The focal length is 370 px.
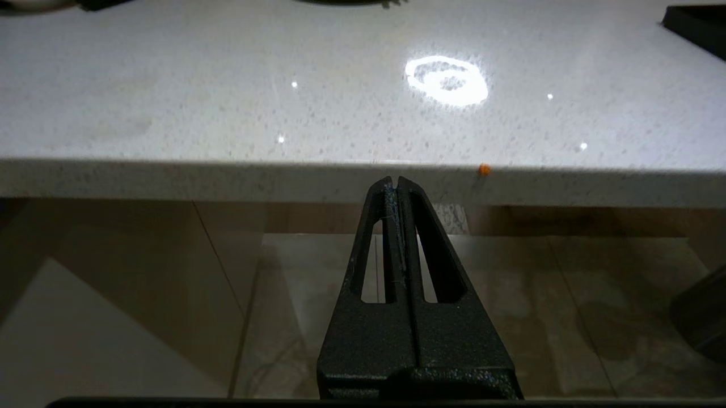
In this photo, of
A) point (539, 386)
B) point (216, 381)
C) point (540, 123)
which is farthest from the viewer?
point (539, 386)

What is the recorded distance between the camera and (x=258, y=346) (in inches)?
41.31

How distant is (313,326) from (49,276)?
804 millimetres

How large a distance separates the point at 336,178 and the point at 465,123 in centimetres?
11.2

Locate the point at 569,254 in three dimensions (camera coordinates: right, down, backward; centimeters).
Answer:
(72.2, 15.6, -130.0)

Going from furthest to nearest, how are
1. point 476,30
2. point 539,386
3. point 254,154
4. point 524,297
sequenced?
point 524,297, point 539,386, point 476,30, point 254,154

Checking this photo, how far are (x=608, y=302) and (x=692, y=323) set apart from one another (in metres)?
0.206

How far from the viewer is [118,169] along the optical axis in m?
0.251

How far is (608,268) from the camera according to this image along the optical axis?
1260 mm

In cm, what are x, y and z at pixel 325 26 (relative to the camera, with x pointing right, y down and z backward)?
(-4.4, -20.2, -40.5)

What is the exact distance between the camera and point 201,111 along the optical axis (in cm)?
28.7

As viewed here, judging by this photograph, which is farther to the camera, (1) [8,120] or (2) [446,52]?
(2) [446,52]

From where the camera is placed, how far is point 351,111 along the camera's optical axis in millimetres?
295

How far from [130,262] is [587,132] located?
1.742 ft

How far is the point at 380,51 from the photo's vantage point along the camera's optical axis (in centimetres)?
36.7

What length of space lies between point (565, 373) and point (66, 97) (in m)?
1.209

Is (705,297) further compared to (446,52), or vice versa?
(705,297)

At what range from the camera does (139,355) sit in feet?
1.633

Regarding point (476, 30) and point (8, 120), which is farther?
point (476, 30)

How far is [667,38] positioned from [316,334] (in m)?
0.990

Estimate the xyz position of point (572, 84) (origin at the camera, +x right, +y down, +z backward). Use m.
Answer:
(0.190, -0.115, -0.336)

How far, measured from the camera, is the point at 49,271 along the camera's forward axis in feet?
1.157

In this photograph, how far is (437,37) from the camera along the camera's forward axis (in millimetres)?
398
